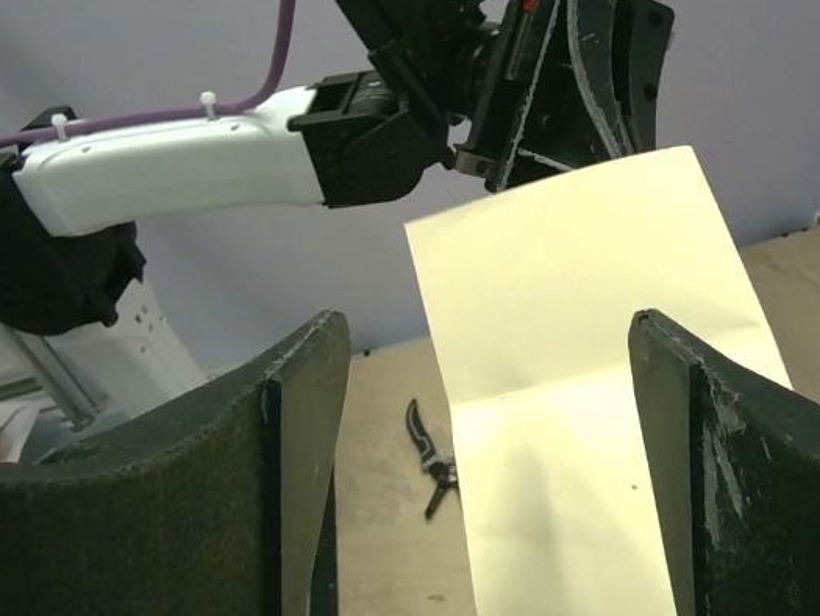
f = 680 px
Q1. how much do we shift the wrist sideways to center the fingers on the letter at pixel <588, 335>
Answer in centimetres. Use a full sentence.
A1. The left/right gap between the gripper fingers and the letter at pixel <588, 335> measures 3cm to the right.

